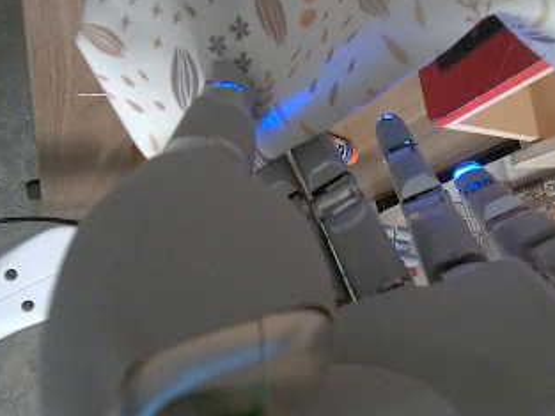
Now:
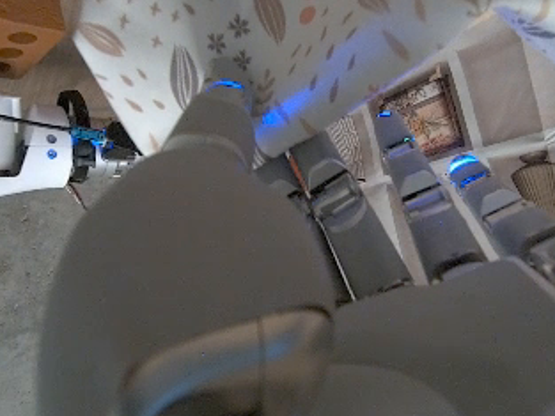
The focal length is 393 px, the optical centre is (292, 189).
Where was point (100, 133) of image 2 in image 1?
hidden
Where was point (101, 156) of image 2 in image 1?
hidden
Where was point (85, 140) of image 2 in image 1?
hidden
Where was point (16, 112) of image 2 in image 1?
hidden
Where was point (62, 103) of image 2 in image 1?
hidden
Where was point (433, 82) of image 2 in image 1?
out of view
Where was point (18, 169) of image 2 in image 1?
hidden
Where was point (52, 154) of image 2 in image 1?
hidden
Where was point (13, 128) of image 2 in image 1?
hidden
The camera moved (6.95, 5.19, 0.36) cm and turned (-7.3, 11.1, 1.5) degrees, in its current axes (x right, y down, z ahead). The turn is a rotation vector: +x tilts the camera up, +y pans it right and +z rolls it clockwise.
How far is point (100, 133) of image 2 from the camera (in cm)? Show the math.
In image 1: hidden, so can't triangulate
Estimated depth ≈ 37.3 cm
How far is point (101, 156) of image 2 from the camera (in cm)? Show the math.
In image 1: hidden, so can't triangulate
Estimated depth ≈ 38.0 cm
